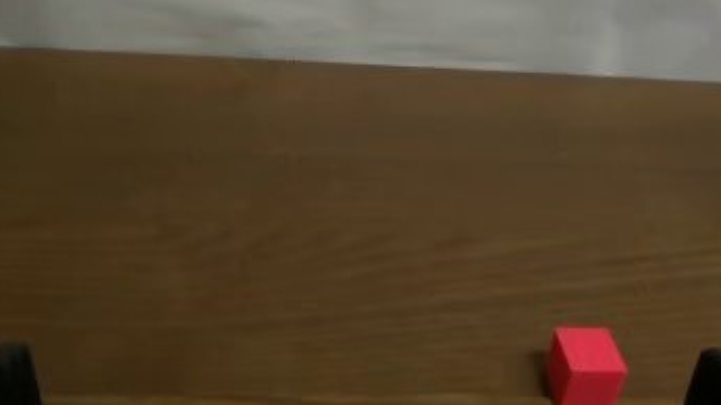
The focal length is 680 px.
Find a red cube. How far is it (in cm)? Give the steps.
Location: (586, 366)
Endpoints: (547, 369), (626, 369)
Span in the image = 626 − 547 = 79 px
Actual span ≈ 3.5 cm
Distance from the camera = focal length × actual span / span in the image = 680 × 3.5 / 79 = 30.1 cm
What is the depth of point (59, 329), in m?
0.337
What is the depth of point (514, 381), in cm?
32.5
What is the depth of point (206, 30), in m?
0.637
